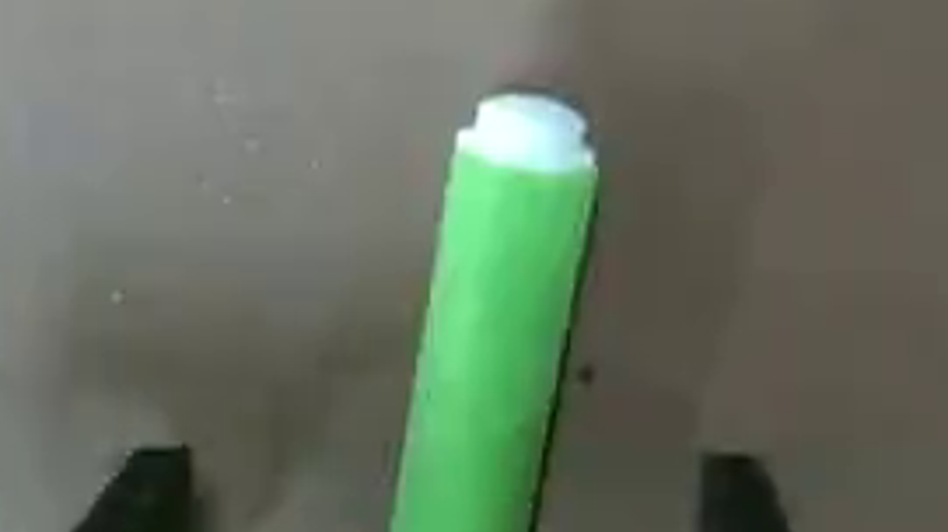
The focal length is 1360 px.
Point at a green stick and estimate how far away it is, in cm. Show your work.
Location: (484, 435)
Opposite edges: (396, 485), (541, 510)
Apparent span = sqrt((541 - 396)^2 + (510 - 485)^2) = 147 px
True span ≈ 1.6 cm
Depth = focal length * true span / apparent span = 1360 * 1.6 / 147 = 14.8 cm
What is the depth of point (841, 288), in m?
0.147
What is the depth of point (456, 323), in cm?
13.9
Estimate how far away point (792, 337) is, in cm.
14.8
